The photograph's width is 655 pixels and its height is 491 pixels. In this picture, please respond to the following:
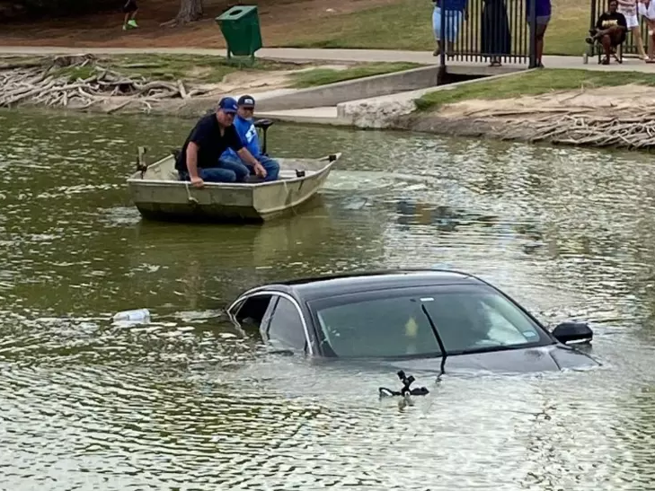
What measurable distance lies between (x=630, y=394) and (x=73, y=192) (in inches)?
527

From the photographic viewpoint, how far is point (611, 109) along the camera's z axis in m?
28.8

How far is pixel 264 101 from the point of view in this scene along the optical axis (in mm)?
33359

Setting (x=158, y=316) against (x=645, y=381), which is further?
(x=158, y=316)

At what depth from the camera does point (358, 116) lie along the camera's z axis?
31.1 meters

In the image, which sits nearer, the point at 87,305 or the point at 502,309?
the point at 502,309

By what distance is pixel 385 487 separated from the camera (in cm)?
911

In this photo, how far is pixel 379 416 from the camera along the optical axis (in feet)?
34.3

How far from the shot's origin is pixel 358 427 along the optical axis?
33.8 feet

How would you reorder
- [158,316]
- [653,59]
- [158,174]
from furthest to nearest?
[653,59]
[158,174]
[158,316]

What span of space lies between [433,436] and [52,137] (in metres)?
21.4

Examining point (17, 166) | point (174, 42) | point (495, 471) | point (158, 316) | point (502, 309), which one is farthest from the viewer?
point (174, 42)

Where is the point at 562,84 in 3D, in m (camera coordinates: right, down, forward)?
(4.72, -3.24, 30.72)

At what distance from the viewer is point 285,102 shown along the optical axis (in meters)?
33.5

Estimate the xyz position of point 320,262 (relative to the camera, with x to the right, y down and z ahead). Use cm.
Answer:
(-8, 20, 1750)

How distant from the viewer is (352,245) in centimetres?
1845

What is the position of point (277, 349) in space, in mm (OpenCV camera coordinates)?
(-393, 814, 11942)

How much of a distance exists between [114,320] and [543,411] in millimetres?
5250

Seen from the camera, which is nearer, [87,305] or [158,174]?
[87,305]

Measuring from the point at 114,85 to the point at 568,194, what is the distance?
16.9 metres

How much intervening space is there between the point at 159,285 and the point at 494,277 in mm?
3559

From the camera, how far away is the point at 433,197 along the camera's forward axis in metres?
21.9

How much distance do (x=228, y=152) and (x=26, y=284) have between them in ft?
15.4
